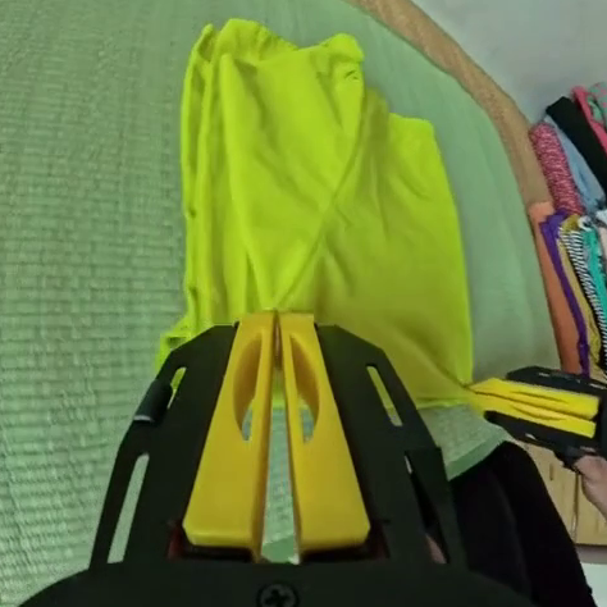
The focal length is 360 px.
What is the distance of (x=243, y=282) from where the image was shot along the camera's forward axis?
263 mm

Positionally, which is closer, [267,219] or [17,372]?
[17,372]

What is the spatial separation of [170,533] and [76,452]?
0.168 metres

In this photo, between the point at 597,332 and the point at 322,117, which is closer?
the point at 322,117

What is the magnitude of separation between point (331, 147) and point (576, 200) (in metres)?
1.262

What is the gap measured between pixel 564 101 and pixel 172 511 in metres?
1.730

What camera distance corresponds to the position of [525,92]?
1.157m

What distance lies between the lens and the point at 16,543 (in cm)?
13.7

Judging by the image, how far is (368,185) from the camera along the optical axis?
363 millimetres

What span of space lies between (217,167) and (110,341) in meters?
0.161

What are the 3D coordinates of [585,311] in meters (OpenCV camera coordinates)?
(0.684, 0.008, 0.726)

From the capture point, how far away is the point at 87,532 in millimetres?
163

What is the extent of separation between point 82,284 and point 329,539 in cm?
21.4

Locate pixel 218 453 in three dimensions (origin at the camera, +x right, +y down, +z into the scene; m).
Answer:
(-0.019, 0.033, 0.074)

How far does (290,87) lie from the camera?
0.333 meters

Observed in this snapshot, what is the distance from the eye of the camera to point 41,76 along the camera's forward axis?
0.692 feet

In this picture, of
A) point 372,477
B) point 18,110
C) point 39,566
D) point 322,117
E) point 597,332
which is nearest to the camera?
point 372,477

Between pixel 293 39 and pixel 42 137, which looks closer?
pixel 42 137

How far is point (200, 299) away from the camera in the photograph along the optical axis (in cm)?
24.3

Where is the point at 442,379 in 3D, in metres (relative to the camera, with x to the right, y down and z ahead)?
(0.135, 0.071, 0.330)

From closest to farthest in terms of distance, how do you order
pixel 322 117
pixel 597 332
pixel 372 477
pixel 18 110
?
1. pixel 372 477
2. pixel 18 110
3. pixel 322 117
4. pixel 597 332

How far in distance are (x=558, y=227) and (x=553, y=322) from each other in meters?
0.253

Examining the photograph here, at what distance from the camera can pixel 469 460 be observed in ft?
1.115
